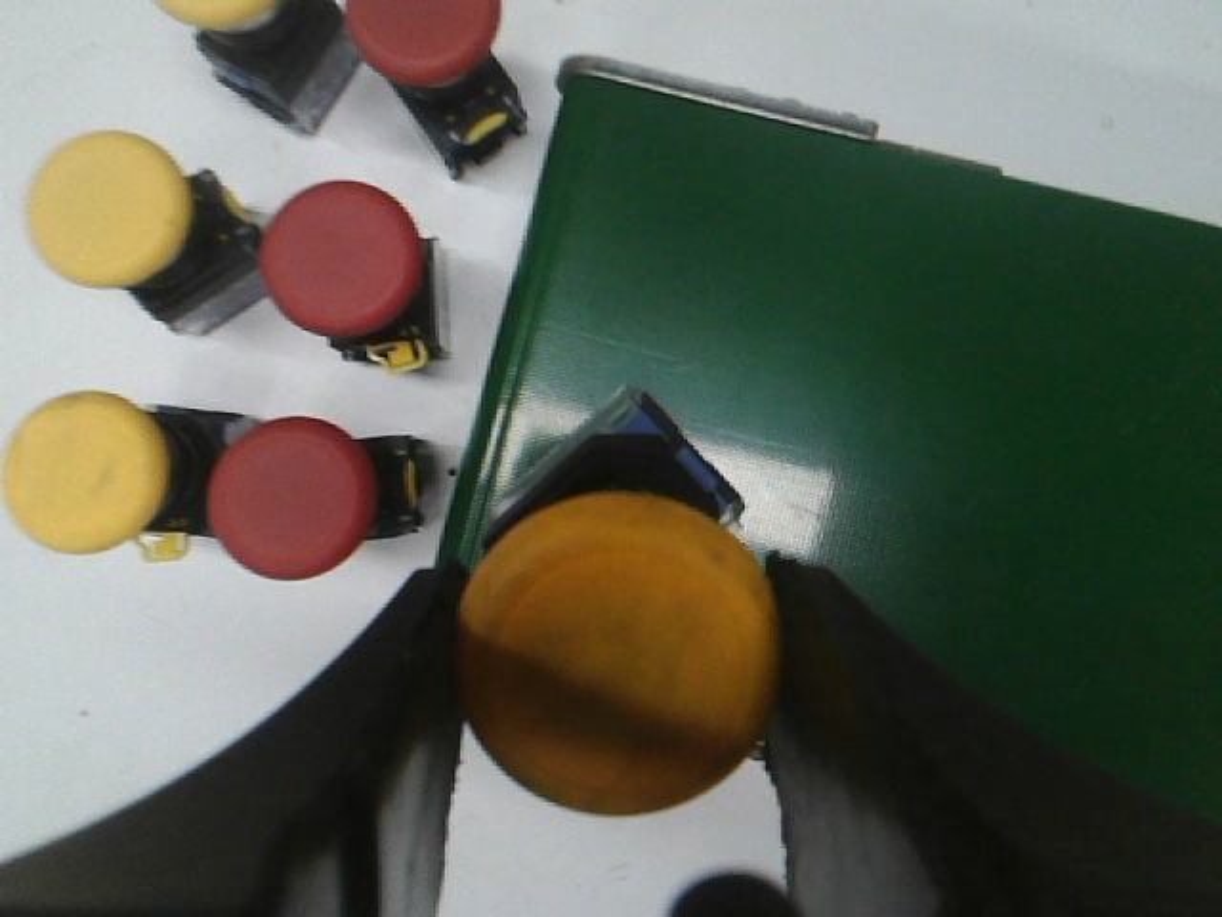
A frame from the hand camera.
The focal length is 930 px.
1. Suppose a tracker confused the two and placed the yellow button seen at <86, 463> at the red button seen at <294, 486>'s location. In the image, is its error toward the right or left?
Right
2. Poking the yellow button seen at <86, 463> so it drifts away from the red button seen at <294, 486>: right or left side, as the camera sees it?
Right
